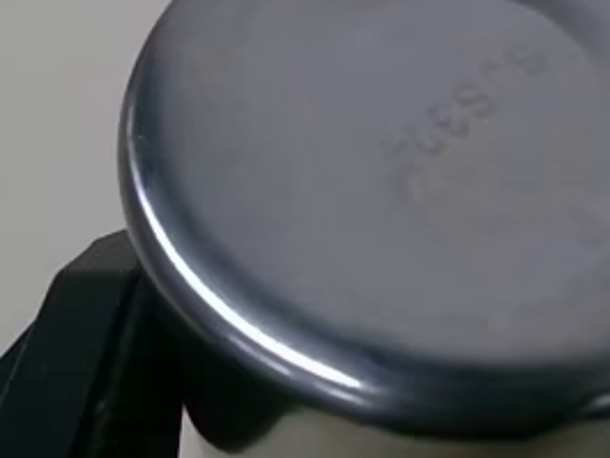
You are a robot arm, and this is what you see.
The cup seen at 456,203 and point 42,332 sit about 3.3 cm from each other.
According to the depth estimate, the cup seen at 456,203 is 6.4 cm from the camera.
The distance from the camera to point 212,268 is 6.2 cm.
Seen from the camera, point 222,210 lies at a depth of 6.3 cm.
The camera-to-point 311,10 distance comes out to 7.2 cm.
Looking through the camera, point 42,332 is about 7.0 cm away.
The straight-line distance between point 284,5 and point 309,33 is 0.4 cm.
